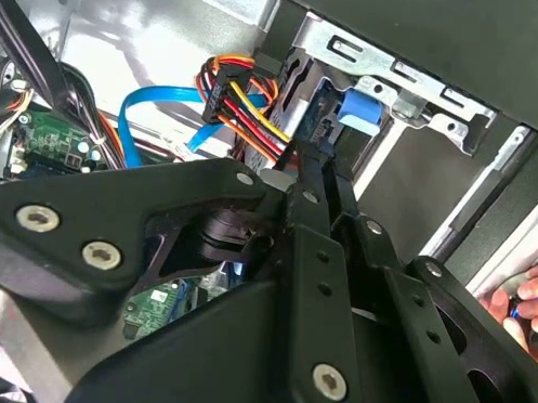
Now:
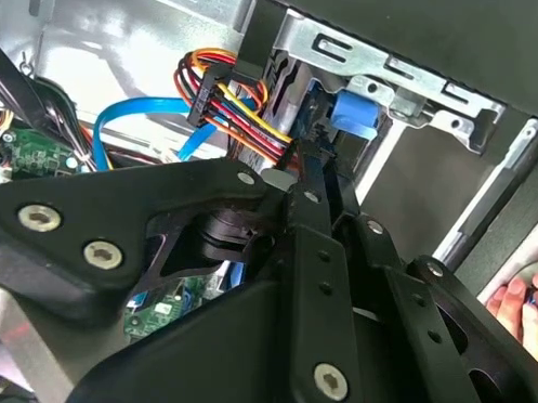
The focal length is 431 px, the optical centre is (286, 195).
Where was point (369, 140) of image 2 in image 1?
[372, 136]
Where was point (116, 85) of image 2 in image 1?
[130, 75]
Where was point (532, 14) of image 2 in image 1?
[524, 31]
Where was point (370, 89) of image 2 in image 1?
[376, 89]
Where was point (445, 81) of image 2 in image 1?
[444, 86]
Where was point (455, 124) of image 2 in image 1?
[451, 126]
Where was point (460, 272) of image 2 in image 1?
[448, 265]
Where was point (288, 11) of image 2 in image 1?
[308, 13]
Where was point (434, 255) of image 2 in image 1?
[425, 248]
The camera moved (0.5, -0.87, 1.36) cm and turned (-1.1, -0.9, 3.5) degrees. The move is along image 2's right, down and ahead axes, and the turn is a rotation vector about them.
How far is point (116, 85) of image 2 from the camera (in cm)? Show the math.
Same point in image 1: (130, 75)
Lens distortion: small
Without the rotation = (130, 75) rotated by (1.1, 0.9, -3.5) degrees = (130, 76)
Parallax in x = 130 - 116 = 14 px
Pixels from centre = 130 - 286 = -156 px
Depth = (focal length × move right - pixels from centre × move ahead) / parallax = (431 × 0.5 - (-156) × 1.36) / 14 = (215.5 - (-212.16)) / 14 = 427.66 / 14 = 30.5 cm
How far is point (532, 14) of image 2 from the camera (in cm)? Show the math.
Same point in image 1: (524, 31)
Lens distortion: small
Without the rotation = (524, 31) rotated by (1.1, 0.9, -3.5) degrees = (524, 5)
Parallax in y = 5 - 14 = -9 px, too small to triangulate
Depth by eye ≈ 12.8 cm
